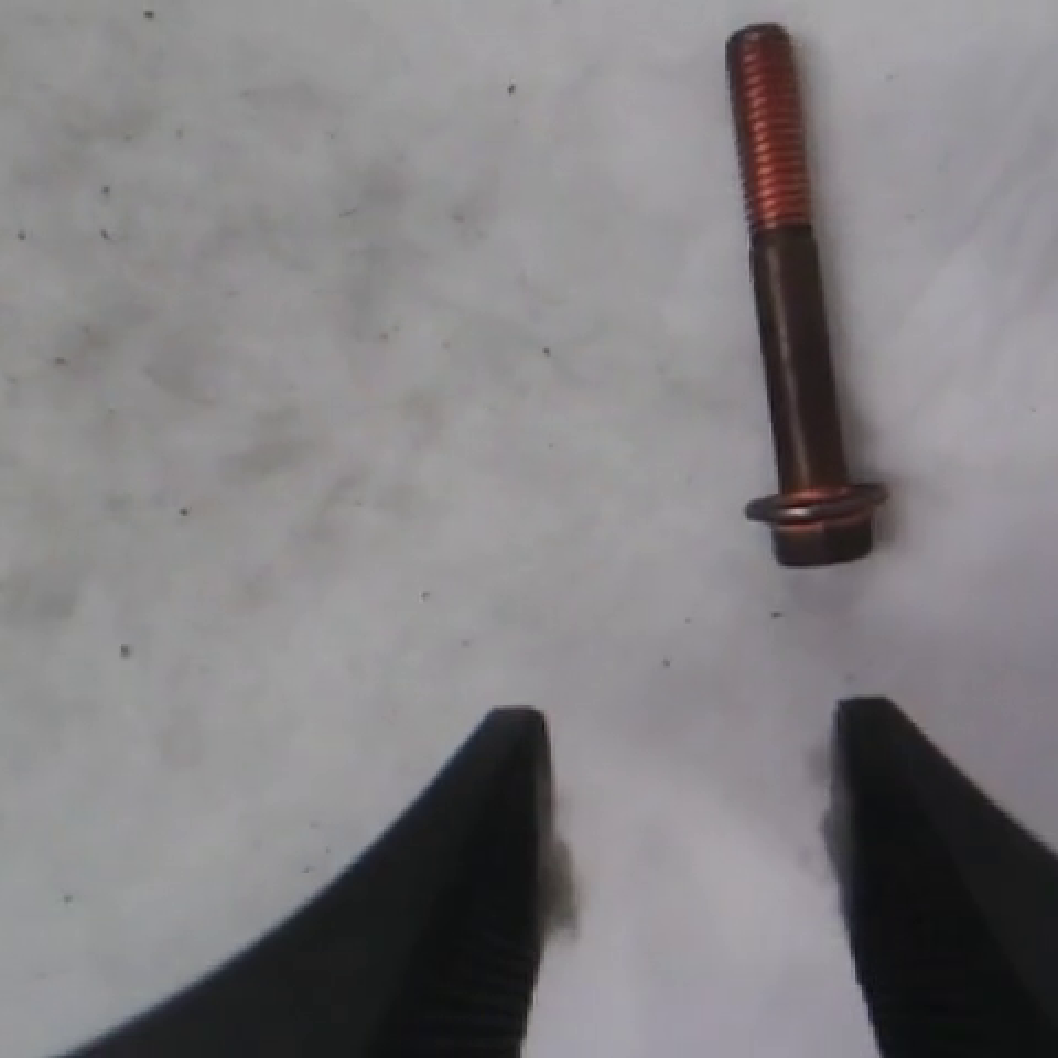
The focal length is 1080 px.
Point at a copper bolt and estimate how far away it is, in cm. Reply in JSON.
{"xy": [799, 311], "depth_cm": 15.4}
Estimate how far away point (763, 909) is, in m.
0.180
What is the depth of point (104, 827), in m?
0.199
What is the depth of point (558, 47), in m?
0.161
